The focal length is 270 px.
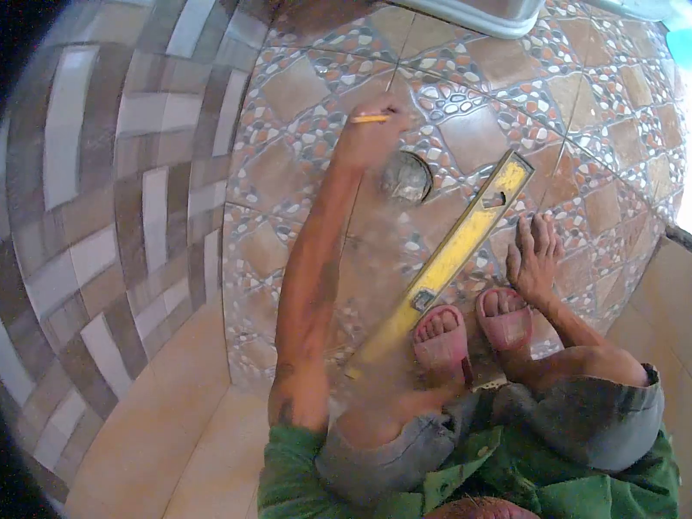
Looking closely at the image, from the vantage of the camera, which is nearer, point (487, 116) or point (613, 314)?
point (487, 116)

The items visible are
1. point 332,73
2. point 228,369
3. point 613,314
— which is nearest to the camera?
point 332,73

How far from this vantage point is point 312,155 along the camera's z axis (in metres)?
0.409

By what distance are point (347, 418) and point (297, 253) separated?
55.4 centimetres

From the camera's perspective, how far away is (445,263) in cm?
43.0

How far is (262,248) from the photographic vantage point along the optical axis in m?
0.505

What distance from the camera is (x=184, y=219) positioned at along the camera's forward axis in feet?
1.207

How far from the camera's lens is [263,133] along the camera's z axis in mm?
407

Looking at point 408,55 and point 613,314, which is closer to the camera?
point 408,55

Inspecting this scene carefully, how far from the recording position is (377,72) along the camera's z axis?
330 mm

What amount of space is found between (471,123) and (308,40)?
29.7 centimetres

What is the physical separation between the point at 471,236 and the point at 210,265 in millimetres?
492

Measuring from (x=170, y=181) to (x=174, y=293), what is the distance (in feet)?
0.627

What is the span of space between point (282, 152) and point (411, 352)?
465mm

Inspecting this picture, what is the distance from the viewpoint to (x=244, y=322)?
603 mm

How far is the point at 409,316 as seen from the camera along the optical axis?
19.51 inches

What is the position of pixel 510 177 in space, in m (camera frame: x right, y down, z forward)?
(0.251, -0.130, 0.341)

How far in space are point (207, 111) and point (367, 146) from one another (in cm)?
25.4

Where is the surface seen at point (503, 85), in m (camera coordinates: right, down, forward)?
(0.231, -0.274, 0.291)

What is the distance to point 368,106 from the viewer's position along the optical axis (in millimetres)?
300

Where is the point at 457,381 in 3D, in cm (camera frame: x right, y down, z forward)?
(24.7, 28.2, 52.4)

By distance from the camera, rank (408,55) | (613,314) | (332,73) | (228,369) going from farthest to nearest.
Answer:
1. (228,369)
2. (613,314)
3. (332,73)
4. (408,55)
